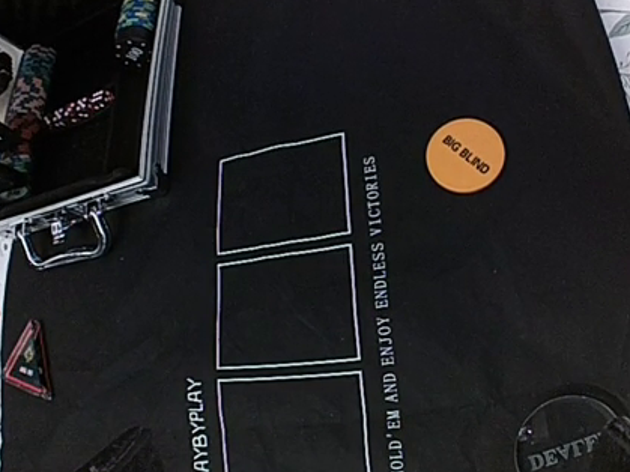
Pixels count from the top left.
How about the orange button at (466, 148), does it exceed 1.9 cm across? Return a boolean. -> true
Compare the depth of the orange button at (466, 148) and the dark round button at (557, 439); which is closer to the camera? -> the dark round button
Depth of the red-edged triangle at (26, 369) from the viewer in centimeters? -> 34.6 cm
